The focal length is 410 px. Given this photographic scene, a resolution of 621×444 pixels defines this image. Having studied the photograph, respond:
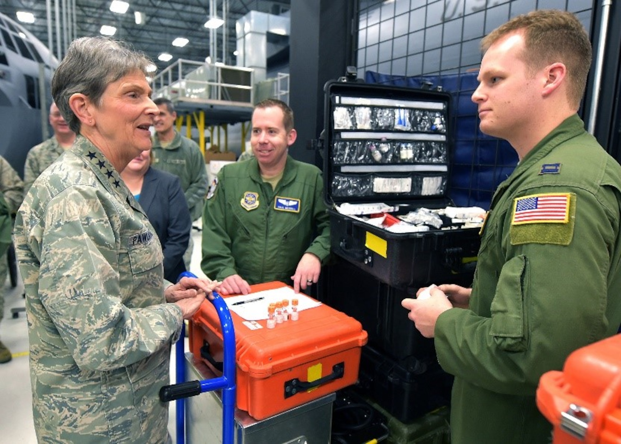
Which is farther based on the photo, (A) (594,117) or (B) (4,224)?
(B) (4,224)

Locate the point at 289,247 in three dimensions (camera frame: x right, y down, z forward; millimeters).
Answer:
(-101, 126, 2021)

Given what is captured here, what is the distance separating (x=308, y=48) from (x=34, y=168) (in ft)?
7.43

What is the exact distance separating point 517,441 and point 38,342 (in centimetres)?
118

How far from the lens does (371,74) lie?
103 inches

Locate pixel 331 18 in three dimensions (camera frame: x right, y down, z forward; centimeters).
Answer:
(13, -128, 259)

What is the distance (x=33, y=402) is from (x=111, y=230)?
55 cm

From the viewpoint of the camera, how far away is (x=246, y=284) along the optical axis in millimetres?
1664

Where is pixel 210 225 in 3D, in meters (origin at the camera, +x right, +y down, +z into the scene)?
(-0.49, 0.02, 2.03)

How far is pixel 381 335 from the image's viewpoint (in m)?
1.74

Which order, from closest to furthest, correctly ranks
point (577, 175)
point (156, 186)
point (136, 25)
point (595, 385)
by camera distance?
point (595, 385) → point (577, 175) → point (156, 186) → point (136, 25)

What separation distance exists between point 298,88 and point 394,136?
1103 millimetres

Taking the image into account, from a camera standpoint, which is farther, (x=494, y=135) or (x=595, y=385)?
(x=494, y=135)

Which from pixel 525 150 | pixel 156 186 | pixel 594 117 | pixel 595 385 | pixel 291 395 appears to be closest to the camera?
pixel 595 385

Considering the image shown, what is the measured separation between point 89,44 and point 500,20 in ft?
6.78

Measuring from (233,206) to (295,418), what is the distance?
1046 millimetres

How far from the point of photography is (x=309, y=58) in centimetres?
272

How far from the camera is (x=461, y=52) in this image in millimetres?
2213

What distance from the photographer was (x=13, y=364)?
2.82 meters

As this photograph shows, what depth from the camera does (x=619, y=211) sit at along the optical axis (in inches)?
32.5

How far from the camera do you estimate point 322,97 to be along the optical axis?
8.93 ft

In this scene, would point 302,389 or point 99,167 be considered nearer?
point 99,167

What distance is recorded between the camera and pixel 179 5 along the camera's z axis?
15.2 meters
